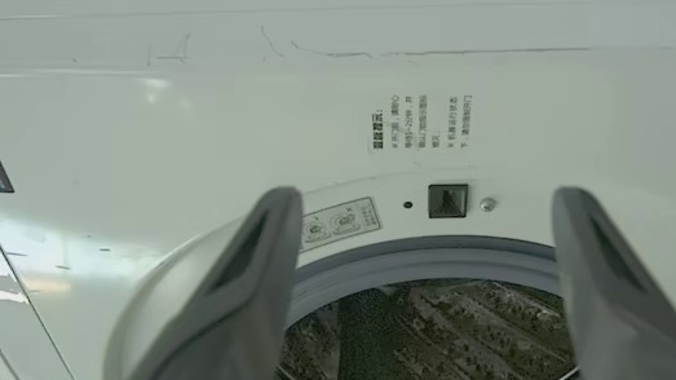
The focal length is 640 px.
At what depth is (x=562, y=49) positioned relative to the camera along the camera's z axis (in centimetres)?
27.2

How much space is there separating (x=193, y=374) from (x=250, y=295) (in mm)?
14

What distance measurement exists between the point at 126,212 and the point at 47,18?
10.3 centimetres

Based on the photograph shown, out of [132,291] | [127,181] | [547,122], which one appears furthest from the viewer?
[132,291]

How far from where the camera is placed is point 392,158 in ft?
1.019

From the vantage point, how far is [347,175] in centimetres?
31.8

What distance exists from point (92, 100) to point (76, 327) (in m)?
0.172

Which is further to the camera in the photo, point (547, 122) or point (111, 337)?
point (111, 337)

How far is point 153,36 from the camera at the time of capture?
0.307 meters

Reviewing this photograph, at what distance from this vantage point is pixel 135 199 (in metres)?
0.338

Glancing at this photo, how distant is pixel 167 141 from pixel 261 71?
0.062 meters

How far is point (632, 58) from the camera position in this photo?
0.270 m

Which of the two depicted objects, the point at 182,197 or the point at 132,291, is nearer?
the point at 182,197

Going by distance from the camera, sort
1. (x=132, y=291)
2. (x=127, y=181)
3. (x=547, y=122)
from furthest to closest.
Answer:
(x=132, y=291) → (x=127, y=181) → (x=547, y=122)

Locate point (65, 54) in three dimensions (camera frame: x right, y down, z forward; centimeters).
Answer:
(-12.2, -6.1, 30.0)

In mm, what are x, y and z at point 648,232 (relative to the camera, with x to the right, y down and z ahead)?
(184, 25, 360)

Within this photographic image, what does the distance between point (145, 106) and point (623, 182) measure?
0.776ft

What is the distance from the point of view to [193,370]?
8.0cm

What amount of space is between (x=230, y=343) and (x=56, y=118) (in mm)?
258

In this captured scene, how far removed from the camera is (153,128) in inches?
12.17

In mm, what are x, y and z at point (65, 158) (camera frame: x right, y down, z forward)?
(-131, -16, 324)

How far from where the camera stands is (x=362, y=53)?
0.280 meters

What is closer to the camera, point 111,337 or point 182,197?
point 182,197
